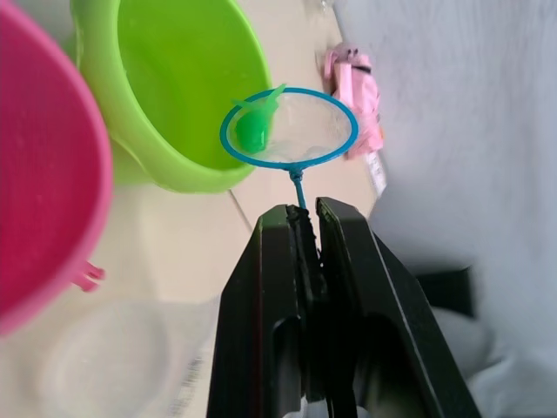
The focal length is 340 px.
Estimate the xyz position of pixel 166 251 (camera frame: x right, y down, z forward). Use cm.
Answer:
(-8.8, 3.3, 26.5)

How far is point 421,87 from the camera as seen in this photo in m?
0.610

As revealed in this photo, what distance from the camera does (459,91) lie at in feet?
1.932

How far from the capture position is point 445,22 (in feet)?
1.775

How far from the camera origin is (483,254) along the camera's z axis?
0.755m

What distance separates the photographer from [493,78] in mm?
557

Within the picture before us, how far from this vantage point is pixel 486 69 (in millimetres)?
553

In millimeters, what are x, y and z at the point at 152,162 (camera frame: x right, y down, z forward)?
(-63, -23, 170)

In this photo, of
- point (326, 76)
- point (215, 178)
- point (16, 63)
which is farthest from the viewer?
point (326, 76)

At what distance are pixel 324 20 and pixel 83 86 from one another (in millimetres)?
550

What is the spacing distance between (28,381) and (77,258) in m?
0.113

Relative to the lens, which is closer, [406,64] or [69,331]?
[69,331]

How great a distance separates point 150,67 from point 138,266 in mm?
140

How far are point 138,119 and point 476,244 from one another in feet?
2.564

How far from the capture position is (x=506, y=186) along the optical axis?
25.50 inches

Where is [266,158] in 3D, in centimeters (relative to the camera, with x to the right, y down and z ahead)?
(-0.7, -2.6, 17.8)

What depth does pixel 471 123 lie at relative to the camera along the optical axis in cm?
61.0

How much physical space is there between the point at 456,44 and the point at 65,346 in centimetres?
64.8

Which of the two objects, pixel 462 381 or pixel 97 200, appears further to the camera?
pixel 97 200

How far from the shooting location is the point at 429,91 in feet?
1.999

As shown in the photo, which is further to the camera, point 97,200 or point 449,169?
point 449,169

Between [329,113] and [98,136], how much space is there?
12.2 cm

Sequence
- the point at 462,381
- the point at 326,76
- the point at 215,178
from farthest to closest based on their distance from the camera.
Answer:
1. the point at 326,76
2. the point at 215,178
3. the point at 462,381
